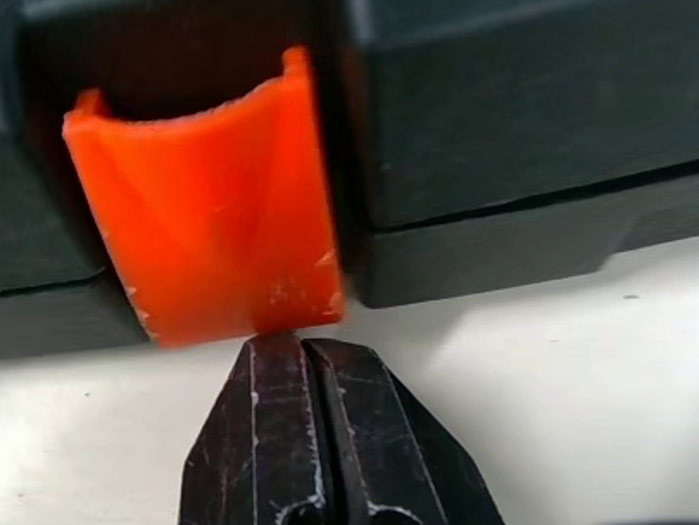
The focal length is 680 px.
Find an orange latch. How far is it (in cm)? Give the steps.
Position in the image: (206, 216)
Edge pixels: (94, 218), (326, 182)
Size in the image = √((326 - 94)² + (218 - 182)²) = 235 px
Actual size ≈ 2.7 cm
Distance from the camera = focal length × actual size / size in the image = 680 × 2.7 / 235 = 7.8 cm
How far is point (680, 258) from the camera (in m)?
0.110
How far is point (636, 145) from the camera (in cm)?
7.6
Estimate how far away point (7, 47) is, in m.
0.067
